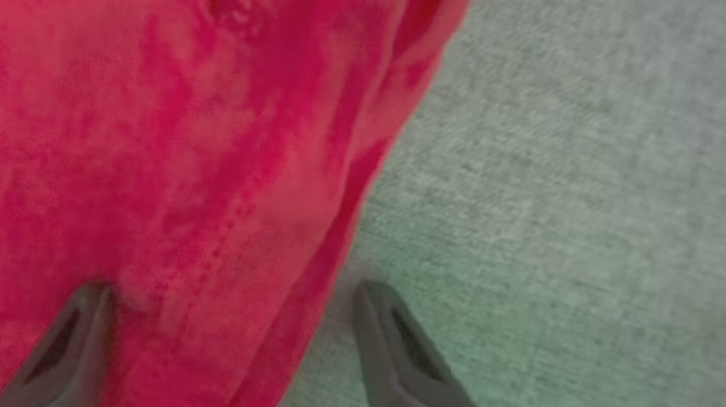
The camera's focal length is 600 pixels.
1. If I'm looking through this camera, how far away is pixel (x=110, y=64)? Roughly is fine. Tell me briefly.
The camera sees pixel (x=110, y=64) at a depth of 8 centimeters.
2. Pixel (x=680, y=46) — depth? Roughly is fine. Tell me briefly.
The camera is separated from pixel (x=680, y=46) by 12 centimeters.
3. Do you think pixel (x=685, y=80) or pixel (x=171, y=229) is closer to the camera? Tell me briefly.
Between pixel (x=685, y=80) and pixel (x=171, y=229), the one closer to the camera is pixel (x=171, y=229).
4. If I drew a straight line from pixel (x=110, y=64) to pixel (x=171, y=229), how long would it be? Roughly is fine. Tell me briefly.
The segment joining pixel (x=110, y=64) and pixel (x=171, y=229) has a length of 3 centimeters.
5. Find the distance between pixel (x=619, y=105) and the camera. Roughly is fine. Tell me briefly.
Along the camera's viewing axis, pixel (x=619, y=105) is 11 centimeters out.
